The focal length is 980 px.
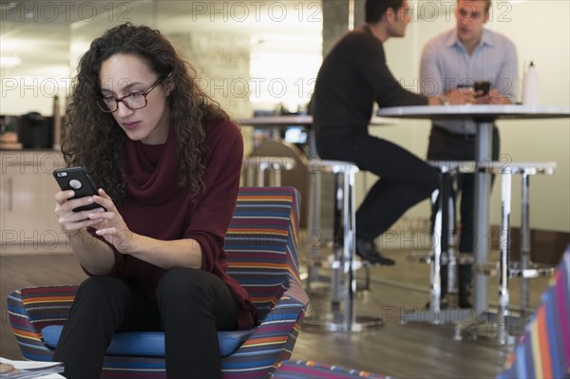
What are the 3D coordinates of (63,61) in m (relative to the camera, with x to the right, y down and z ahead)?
(-1.75, -1.01, 7.72)

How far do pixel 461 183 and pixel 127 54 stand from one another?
3.14 m

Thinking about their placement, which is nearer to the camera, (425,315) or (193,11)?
(425,315)

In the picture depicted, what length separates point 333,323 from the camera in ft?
14.3

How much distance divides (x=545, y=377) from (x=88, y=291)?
1.23 meters

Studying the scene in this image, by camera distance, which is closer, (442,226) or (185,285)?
(185,285)

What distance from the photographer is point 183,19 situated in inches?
328

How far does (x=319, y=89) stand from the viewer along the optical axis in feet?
15.1

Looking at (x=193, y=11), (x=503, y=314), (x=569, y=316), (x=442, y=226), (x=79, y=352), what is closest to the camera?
(x=569, y=316)

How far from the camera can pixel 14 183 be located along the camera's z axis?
24.2 ft

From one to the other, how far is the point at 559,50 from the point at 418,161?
3.25ft

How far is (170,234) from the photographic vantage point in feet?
7.40

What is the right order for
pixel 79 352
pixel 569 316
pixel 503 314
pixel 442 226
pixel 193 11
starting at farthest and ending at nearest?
pixel 193 11 > pixel 442 226 > pixel 503 314 > pixel 79 352 > pixel 569 316

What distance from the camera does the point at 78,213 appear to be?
6.56 feet

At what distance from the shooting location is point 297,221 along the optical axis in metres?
2.59

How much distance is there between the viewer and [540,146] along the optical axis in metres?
4.89

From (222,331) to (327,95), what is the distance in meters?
2.47

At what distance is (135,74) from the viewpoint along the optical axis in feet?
7.33

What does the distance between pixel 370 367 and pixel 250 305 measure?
1265 mm

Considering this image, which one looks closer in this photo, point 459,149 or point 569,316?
point 569,316

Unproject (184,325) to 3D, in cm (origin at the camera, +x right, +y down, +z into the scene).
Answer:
(-21, 28, 201)

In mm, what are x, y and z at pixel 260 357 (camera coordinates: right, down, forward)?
(-52, 364, 2119)

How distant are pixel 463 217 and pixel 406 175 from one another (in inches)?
28.2
